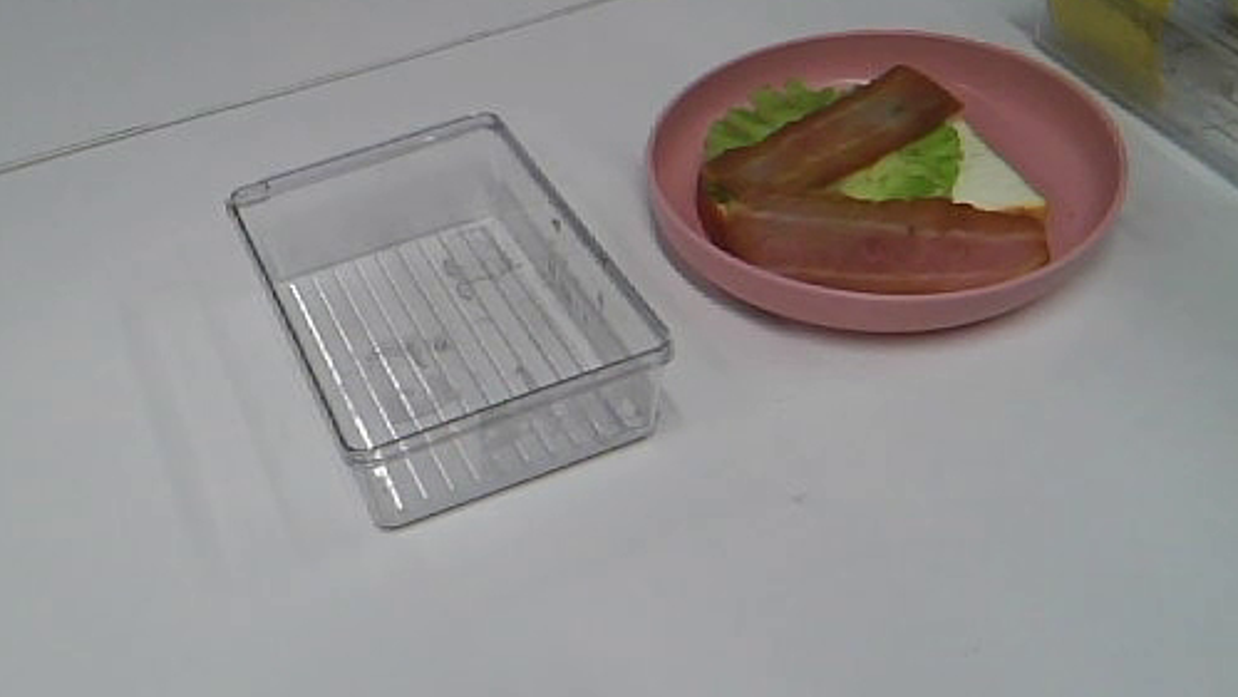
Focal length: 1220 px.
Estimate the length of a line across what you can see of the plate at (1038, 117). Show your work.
Physical span: about 20.3 cm
Opposite edges: (651, 181), (1125, 181)
Span in the image = 1125 - 651 = 474 px
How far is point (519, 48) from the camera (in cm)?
70.8
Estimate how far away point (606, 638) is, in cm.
43.5
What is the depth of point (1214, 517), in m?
0.45
